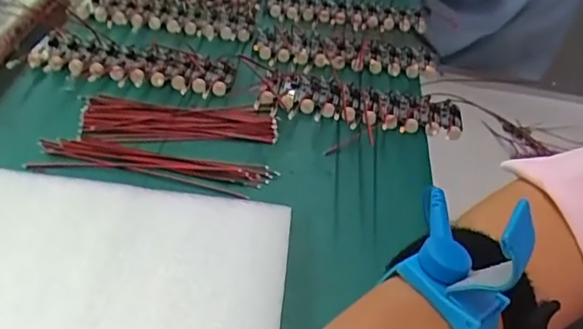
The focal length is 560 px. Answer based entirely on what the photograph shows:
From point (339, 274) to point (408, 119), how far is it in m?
0.157

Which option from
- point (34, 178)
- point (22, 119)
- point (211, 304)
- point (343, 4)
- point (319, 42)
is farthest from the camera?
point (343, 4)

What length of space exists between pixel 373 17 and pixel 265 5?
110 millimetres

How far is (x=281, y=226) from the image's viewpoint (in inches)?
12.72

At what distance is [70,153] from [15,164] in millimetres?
33

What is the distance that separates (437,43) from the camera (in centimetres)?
100.8

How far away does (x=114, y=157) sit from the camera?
1.206 feet

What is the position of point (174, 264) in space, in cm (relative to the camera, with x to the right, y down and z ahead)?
(-6.1, 5.2, 29.5)

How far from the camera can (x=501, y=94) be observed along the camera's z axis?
37.87 inches

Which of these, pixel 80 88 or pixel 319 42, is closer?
pixel 80 88

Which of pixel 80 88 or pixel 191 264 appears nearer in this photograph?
pixel 191 264

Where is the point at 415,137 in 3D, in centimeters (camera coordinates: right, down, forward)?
(9.2, -2.0, 41.9)

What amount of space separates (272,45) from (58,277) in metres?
0.286

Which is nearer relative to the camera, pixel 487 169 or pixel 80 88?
pixel 80 88

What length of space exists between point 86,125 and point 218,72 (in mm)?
116

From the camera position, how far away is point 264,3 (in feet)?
1.792

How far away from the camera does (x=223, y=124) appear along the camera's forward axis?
401 millimetres

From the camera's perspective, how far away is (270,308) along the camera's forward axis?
0.919ft

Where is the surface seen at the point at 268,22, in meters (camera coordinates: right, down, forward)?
(-0.021, -0.132, 0.526)

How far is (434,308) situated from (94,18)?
0.433 m

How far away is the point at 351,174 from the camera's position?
38.2 centimetres

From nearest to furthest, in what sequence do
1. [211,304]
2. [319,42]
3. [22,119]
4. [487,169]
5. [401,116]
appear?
[211,304]
[22,119]
[401,116]
[319,42]
[487,169]

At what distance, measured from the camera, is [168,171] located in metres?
0.361
